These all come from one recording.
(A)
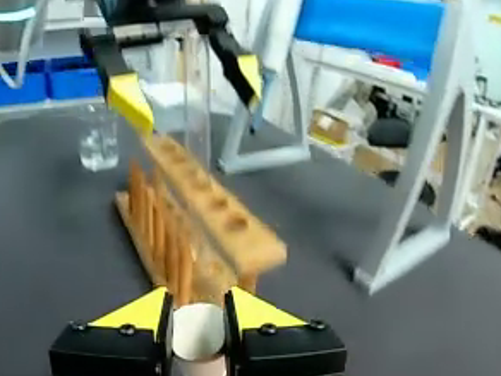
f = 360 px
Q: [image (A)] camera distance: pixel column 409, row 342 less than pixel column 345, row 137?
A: Yes.
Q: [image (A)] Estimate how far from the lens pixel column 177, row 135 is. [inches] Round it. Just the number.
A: 26
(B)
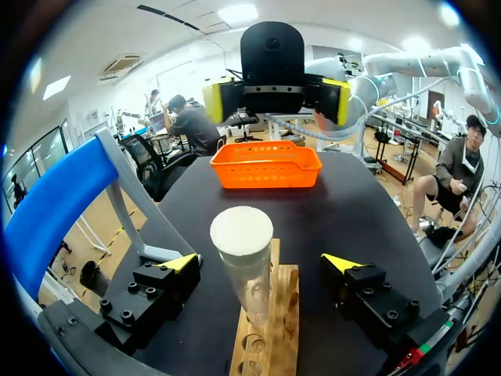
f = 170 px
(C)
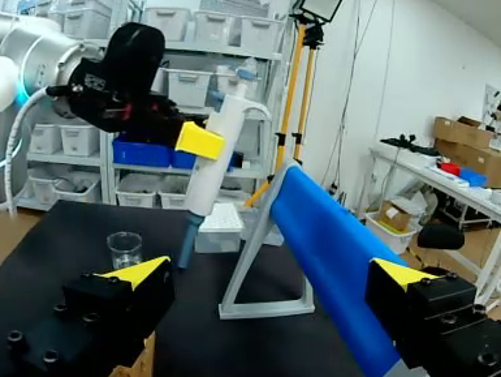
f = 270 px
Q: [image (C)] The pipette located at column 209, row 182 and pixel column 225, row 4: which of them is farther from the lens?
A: pixel column 225, row 4
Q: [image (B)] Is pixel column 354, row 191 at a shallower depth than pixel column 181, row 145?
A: Yes.
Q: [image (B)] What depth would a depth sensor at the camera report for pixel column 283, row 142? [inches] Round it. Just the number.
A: 20
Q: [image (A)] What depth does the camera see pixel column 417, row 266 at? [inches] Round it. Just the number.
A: 14
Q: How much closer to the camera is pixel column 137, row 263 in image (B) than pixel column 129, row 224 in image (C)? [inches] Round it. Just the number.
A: 15
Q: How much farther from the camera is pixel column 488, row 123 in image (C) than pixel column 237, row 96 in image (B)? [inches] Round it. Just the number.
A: 104
